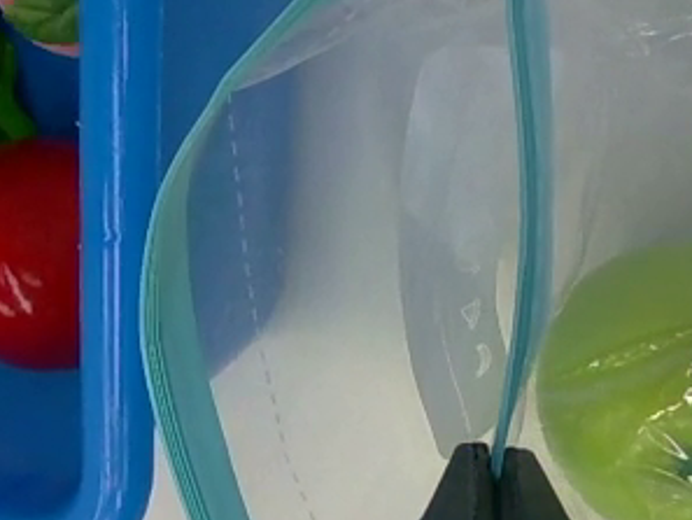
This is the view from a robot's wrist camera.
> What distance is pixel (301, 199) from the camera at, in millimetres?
333 millimetres.
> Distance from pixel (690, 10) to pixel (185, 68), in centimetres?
14.6 centimetres.
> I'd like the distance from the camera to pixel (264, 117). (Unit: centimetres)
31.5 centimetres.
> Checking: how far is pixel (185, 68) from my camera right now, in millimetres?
226 millimetres.
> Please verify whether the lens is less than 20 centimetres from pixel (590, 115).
Nope.
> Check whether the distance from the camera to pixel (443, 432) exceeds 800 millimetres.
Nope.
